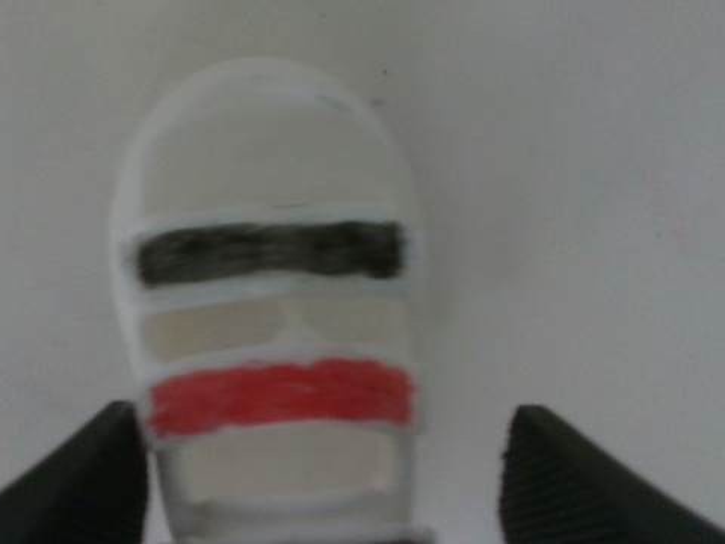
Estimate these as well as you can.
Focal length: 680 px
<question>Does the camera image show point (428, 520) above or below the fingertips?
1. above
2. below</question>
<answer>2. below</answer>
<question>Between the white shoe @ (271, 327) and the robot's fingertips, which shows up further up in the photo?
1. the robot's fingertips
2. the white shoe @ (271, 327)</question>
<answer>2. the white shoe @ (271, 327)</answer>
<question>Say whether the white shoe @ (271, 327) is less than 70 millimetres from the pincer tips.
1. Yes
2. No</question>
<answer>1. Yes</answer>
